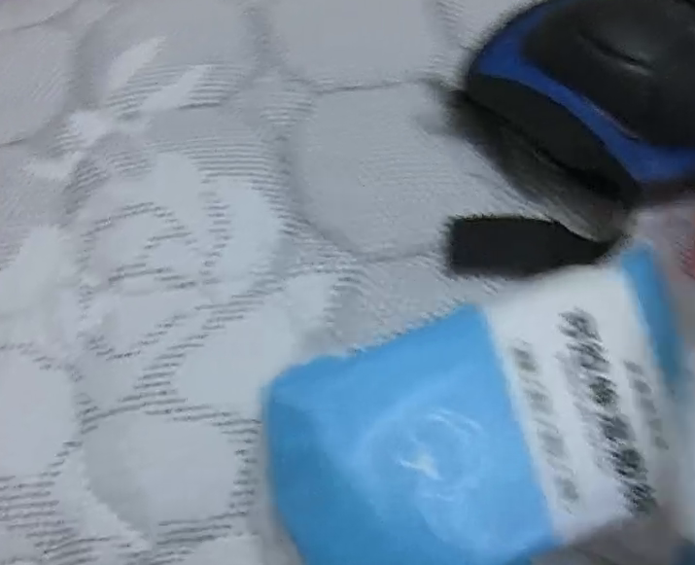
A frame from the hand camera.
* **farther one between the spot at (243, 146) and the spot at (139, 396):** the spot at (243, 146)
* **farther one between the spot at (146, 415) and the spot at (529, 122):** the spot at (529, 122)
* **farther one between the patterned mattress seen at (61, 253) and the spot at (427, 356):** the patterned mattress seen at (61, 253)
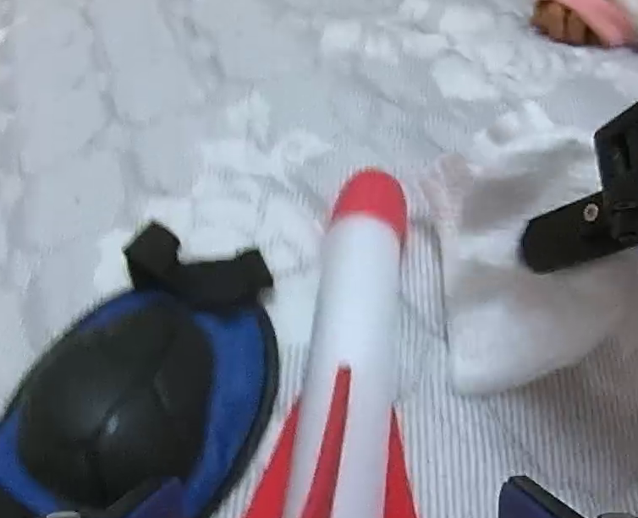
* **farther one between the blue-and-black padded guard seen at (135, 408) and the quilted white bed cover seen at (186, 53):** the quilted white bed cover
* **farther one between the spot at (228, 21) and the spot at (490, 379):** the spot at (228, 21)
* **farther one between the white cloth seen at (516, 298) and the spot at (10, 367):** the spot at (10, 367)
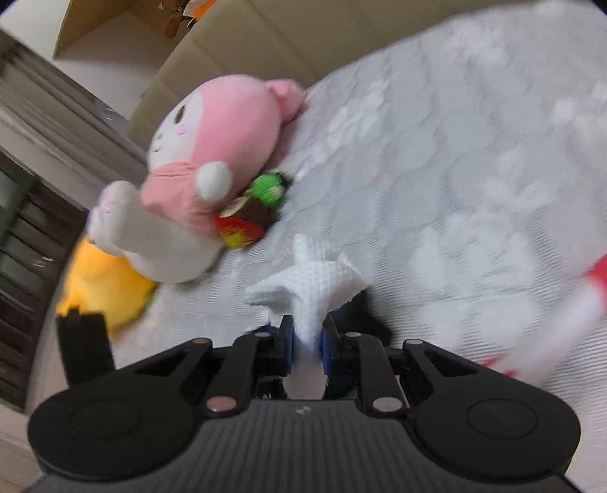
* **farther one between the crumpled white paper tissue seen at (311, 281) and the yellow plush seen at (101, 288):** the yellow plush
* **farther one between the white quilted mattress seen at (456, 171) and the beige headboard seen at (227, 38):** the beige headboard
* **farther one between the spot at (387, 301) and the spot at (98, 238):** the spot at (98, 238)
